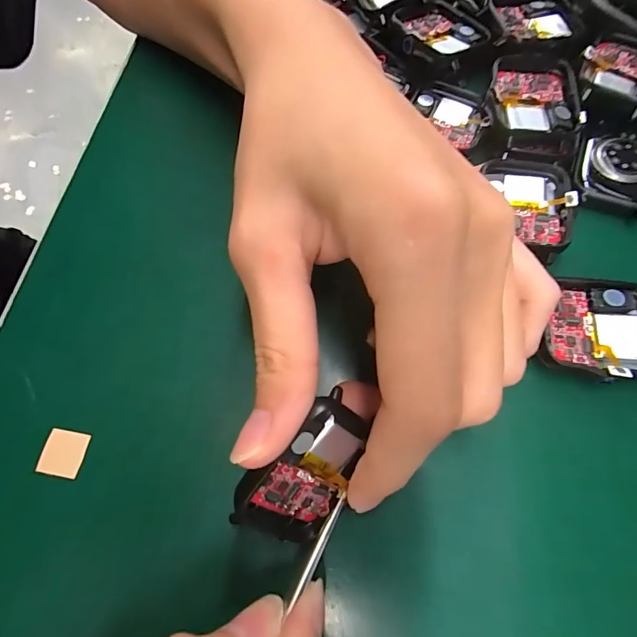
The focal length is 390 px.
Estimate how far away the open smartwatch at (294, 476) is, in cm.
12.5
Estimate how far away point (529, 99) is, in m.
0.170
